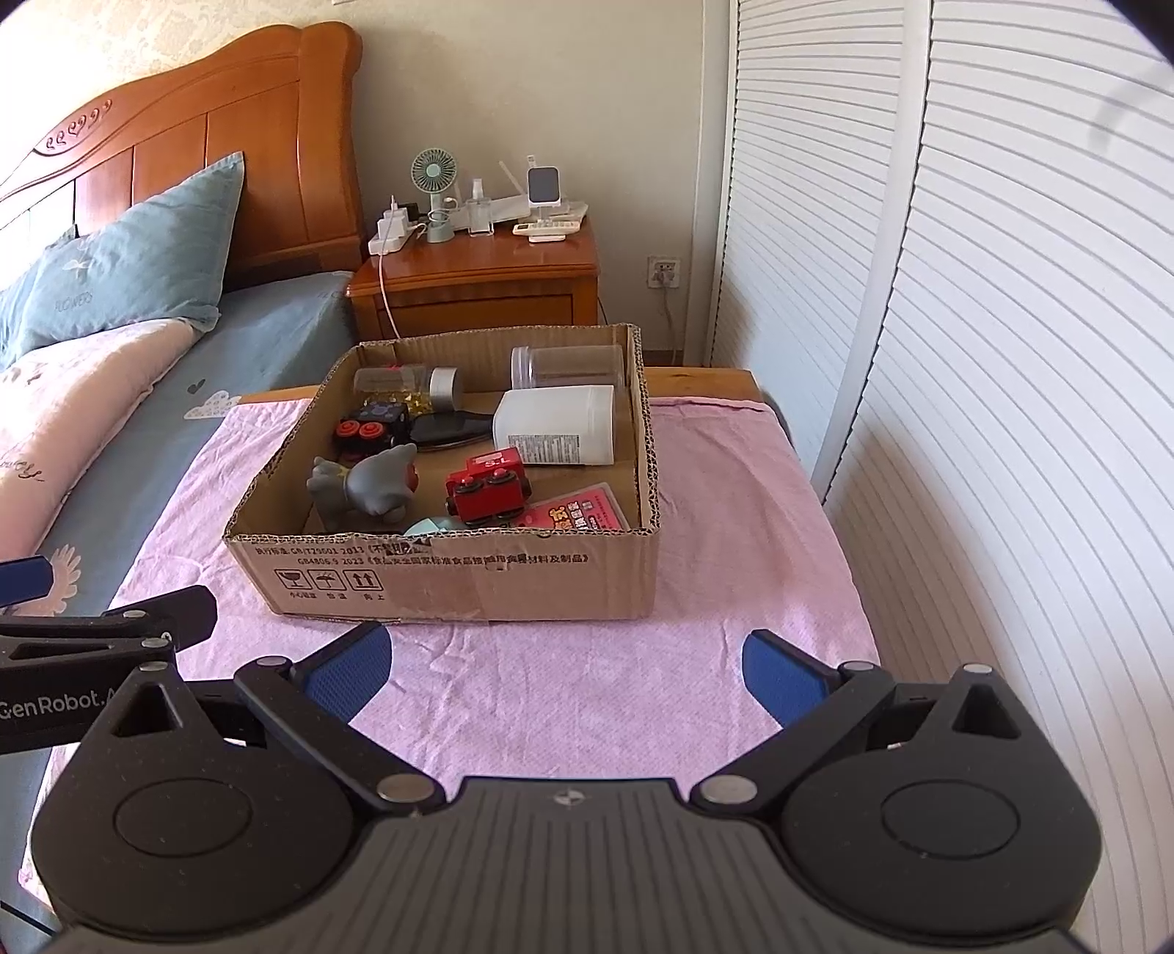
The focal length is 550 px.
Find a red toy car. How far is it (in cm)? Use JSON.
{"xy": [491, 492], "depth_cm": 33.7}
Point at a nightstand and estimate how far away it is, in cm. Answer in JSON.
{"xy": [462, 282], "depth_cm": 92.5}
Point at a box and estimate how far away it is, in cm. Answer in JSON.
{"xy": [495, 571], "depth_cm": 28.5}
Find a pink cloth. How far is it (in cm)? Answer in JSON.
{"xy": [650, 697], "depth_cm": 28.7}
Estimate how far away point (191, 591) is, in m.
0.144
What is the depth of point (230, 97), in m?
0.793
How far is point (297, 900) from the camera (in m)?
0.036
